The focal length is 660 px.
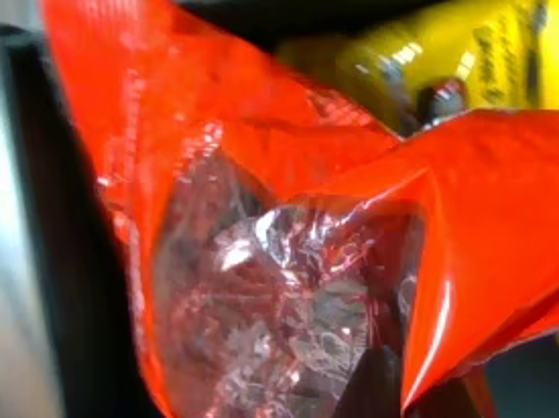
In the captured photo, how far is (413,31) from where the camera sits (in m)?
0.18

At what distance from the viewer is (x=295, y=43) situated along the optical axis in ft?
0.65

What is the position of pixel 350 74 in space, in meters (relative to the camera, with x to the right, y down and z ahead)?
(0.021, -0.040, 0.193)

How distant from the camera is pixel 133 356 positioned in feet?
0.69

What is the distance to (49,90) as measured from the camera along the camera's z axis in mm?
188

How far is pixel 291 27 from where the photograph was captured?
0.19m

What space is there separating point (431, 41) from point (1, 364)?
8.36 inches

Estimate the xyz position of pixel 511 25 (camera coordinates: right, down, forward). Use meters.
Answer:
(0.063, -0.050, 0.168)

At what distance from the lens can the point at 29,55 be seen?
17.9 cm

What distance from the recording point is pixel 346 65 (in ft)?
0.64

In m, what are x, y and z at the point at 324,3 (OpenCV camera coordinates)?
(0.012, -0.055, 0.172)

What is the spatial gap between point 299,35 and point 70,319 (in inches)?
3.96

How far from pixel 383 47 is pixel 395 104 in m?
0.02

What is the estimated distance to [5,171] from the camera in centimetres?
27.5

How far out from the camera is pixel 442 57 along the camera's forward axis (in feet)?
0.59
